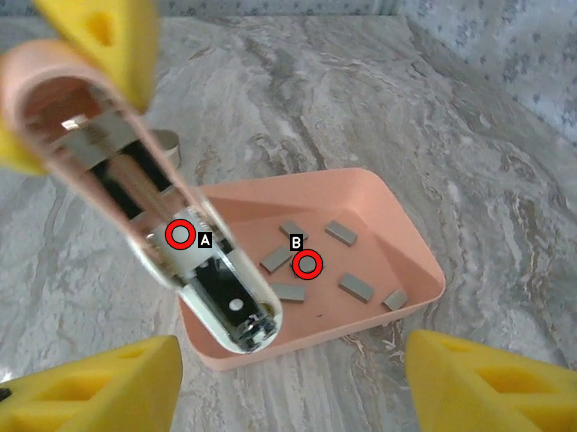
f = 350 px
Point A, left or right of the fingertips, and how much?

Left by 3.6 centimeters

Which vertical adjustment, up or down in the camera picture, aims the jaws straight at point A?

Up

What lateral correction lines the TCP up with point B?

Right by 1.4 centimeters

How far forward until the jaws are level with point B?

16.8 centimeters

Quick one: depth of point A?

11.2 centimeters

